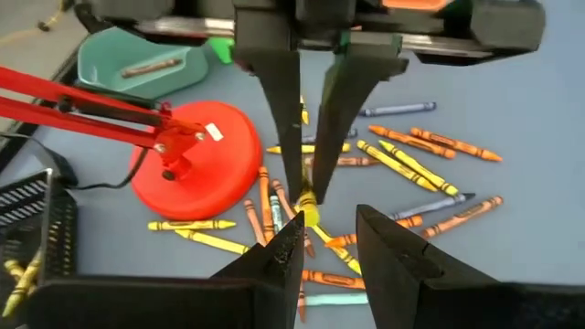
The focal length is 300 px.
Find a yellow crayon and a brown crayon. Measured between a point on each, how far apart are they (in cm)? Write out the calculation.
Yellow crayon: at (403, 156), depth: about 30.6 cm
Brown crayon: at (484, 206), depth: about 26.9 cm
Difference across the image: about 7.8 cm
Depth difference = 30.6 - 26.9 = 3.7 cm
Straight-line distance = sqrt(difference across the image^2 + depth difference^2) = sqrt(7.8^2 + 3.7^2) = 8.6 cm
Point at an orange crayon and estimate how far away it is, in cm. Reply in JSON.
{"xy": [411, 141], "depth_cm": 31.5}
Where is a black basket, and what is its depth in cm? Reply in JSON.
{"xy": [29, 208], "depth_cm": 32.0}
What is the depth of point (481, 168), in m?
0.295
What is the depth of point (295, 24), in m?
0.129
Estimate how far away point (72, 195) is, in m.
0.343
